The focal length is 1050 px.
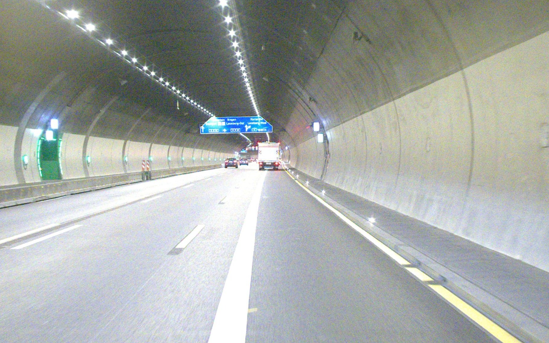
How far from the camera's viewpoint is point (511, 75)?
1594 cm

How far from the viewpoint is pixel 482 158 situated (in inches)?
740

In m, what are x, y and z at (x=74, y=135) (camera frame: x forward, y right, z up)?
(67.38, -12.85, 2.30)

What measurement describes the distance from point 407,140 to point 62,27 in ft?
69.4

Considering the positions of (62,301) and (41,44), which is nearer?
(62,301)

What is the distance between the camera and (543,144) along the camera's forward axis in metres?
14.6

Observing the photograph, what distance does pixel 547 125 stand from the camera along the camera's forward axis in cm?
1427

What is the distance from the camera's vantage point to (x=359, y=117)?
43.8 metres

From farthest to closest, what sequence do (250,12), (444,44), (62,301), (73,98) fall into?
(73,98), (250,12), (444,44), (62,301)

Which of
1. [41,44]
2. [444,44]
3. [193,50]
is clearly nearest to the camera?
[444,44]

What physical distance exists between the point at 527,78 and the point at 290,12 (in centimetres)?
2229

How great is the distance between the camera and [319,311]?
34.4 ft

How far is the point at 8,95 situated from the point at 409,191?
85.7ft

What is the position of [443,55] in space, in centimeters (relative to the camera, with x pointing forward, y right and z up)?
(2083, 336, 229)

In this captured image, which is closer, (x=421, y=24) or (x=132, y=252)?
(x=132, y=252)

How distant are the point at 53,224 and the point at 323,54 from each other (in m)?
19.8

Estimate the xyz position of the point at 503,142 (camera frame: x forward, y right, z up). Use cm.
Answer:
(1709, 373, 47)

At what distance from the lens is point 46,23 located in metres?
42.6

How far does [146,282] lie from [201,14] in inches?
1463

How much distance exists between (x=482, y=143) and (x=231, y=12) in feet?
91.0

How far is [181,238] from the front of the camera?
19437 millimetres

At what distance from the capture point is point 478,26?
1703 centimetres

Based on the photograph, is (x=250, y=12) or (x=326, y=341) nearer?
(x=326, y=341)
